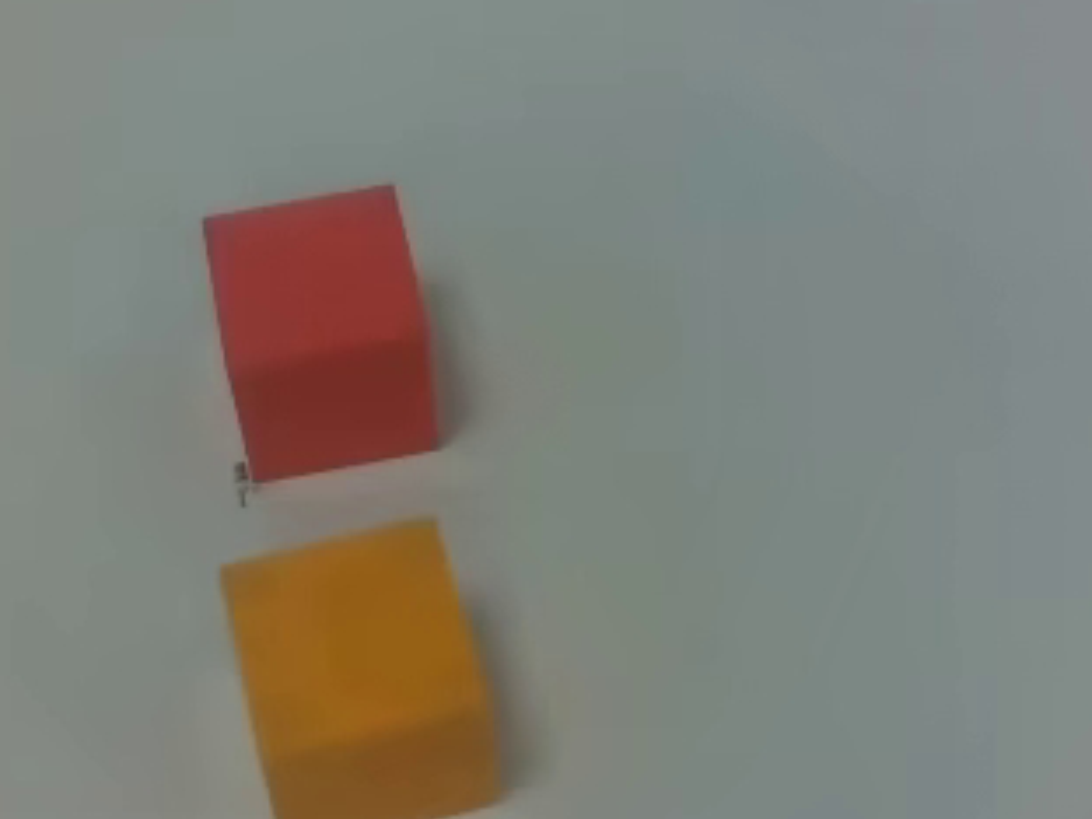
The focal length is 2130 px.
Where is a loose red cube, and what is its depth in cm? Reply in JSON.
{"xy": [323, 330], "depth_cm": 41.6}
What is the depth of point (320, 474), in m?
0.452
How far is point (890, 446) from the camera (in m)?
0.454
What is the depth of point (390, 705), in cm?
36.9
